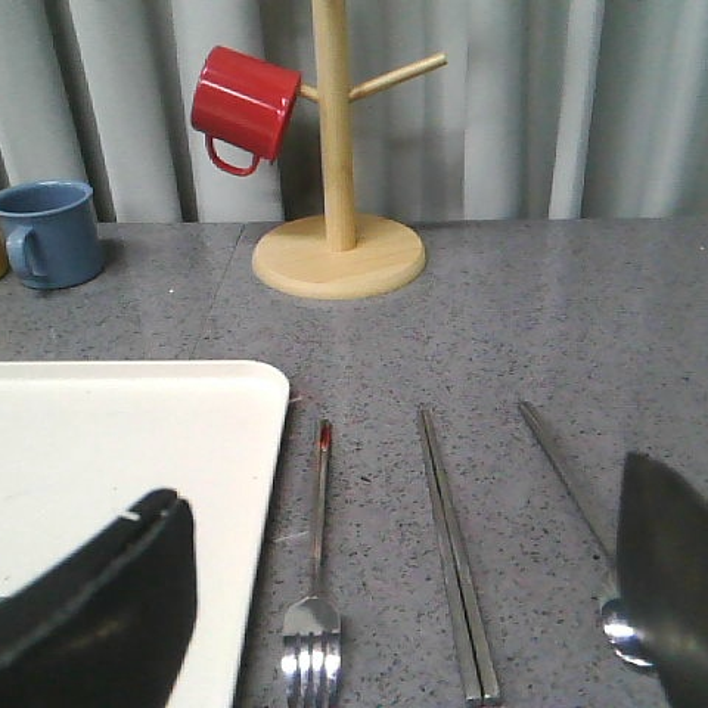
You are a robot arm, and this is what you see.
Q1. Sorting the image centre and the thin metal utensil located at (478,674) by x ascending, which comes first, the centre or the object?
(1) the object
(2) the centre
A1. 2

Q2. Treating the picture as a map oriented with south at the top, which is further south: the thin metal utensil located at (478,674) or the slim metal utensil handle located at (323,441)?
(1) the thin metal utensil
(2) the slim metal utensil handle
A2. 2

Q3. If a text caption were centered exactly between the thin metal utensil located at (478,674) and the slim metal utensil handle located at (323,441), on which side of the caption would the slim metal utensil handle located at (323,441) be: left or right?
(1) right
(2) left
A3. 2

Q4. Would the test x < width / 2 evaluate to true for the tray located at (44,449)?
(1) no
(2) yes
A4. 2

